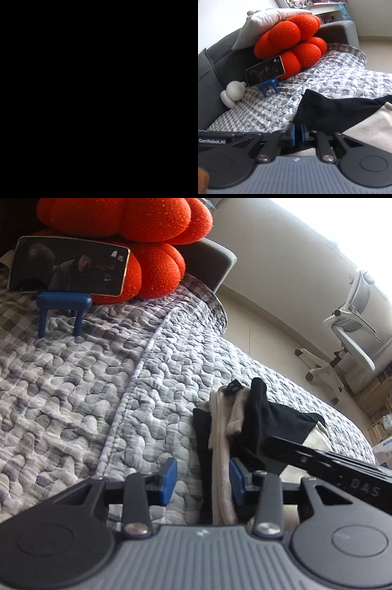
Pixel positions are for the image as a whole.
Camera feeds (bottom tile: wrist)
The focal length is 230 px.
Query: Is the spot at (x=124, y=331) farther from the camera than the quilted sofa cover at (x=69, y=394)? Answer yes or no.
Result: Yes
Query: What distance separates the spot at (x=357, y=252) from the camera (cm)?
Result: 141.4 centimeters
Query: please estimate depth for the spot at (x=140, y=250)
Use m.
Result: 0.350 meters
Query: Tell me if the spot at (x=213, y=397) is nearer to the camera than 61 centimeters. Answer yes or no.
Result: Yes
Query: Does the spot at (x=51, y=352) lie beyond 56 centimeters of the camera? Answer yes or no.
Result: No
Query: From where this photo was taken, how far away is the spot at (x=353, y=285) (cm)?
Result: 128.2 centimeters
